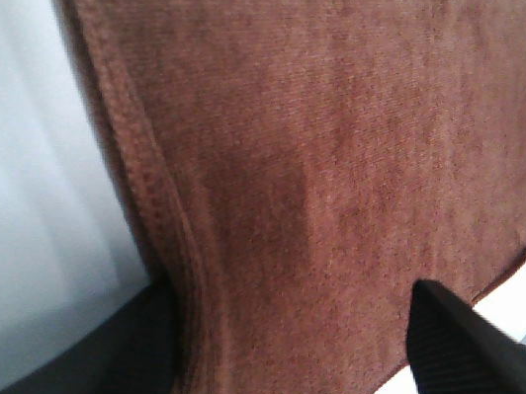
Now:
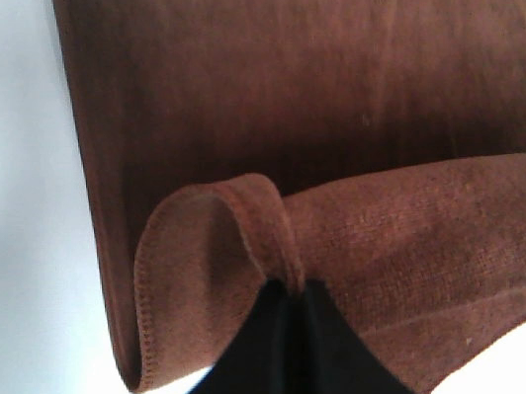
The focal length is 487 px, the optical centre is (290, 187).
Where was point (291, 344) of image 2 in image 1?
on the gripper
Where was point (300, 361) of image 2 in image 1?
on the gripper
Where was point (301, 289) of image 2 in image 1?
on the gripper
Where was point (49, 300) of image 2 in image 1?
out of view
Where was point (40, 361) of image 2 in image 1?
out of view
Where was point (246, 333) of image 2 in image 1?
on the gripper
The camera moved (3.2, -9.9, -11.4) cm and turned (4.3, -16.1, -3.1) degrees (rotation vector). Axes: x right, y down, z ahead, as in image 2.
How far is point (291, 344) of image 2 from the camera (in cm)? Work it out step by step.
In image 1: it moves with the camera, so can't triangulate
Depth ≈ 10.4 cm
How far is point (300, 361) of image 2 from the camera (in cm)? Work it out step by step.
In image 1: it moves with the camera, so can't triangulate
Depth ≈ 10.3 cm
